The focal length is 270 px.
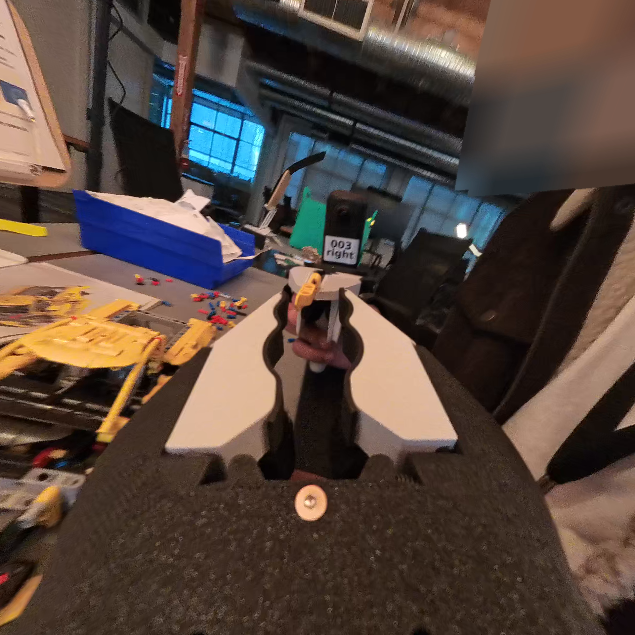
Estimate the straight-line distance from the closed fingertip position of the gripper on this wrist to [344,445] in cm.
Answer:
15.7

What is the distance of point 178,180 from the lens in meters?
1.49

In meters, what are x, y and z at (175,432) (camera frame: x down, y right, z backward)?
(0.028, -0.035, -0.066)

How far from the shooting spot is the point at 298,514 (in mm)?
48

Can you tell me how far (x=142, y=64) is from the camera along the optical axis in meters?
4.43

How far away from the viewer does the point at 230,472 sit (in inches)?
2.41

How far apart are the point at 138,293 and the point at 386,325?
43.7 centimetres

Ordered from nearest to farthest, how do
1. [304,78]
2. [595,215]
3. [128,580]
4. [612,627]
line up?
[128,580] → [612,627] → [595,215] → [304,78]

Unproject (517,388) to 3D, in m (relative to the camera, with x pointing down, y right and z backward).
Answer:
(0.061, 0.172, -0.230)

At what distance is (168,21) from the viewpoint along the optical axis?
4.14 m

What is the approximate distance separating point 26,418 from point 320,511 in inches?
7.76

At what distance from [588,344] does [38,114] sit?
2.199ft

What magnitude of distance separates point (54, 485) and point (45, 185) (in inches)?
16.92

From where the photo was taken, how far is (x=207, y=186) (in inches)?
193.18

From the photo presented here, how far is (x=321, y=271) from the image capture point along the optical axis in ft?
0.80

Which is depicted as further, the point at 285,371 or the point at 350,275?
the point at 285,371

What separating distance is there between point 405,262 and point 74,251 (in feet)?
4.35

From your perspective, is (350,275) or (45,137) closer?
(350,275)

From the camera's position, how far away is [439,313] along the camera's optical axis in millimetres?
1465

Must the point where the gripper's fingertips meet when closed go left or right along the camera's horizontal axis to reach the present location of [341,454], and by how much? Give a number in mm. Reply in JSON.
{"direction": "right", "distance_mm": 21}

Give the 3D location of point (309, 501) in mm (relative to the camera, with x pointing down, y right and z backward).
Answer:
(36, -2, -52)

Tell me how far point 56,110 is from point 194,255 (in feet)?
16.40

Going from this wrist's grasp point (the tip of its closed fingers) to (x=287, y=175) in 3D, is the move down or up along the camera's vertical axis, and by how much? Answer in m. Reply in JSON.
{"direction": "up", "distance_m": 0.769}

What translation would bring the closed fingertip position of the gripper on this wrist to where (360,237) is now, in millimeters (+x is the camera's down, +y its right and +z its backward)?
(-75, 49, -148)

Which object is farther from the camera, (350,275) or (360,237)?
(360,237)

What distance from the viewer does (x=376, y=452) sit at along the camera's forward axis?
7.1cm

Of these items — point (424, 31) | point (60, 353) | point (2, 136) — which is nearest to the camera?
point (60, 353)
